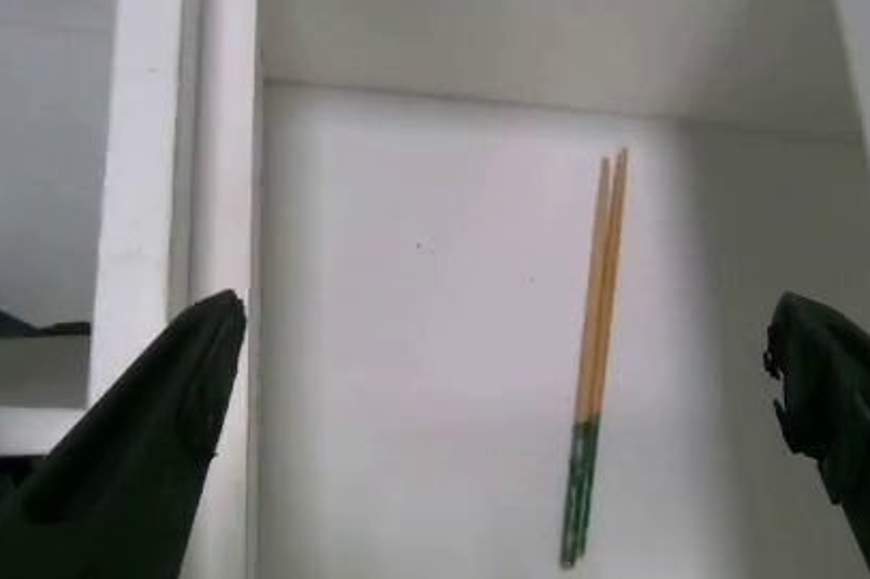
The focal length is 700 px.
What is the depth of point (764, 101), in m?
0.417
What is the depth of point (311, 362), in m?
0.350
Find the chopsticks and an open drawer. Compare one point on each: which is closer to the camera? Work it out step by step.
Chopsticks: at (591, 353), depth ≈ 37.6 cm
Open drawer: at (223, 268), depth ≈ 21.5 cm
Comparison: 21.5 < 37.6
Closer: open drawer
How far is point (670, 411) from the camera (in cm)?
37.8
